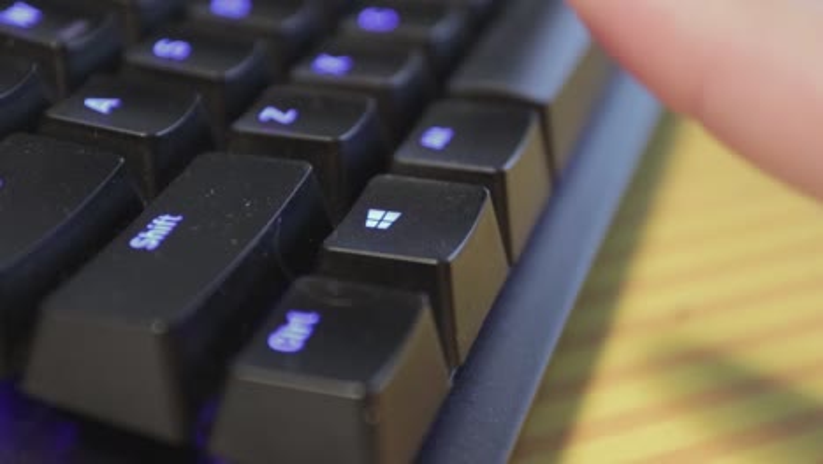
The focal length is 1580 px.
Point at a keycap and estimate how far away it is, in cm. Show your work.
Pixel: (174, 294)
Endpoints: (65, 406), (305, 164)
Apparent span = sqrt((305 - 65)**2 + (406 - 164)**2) = 341 px
Actual span ~ 3.4 cm
Depth = focal length * actual span / apparent span = 1580 * 3.4 / 341 = 15.8 cm
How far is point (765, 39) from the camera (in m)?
0.182
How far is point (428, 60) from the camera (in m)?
0.211
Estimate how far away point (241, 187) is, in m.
0.174
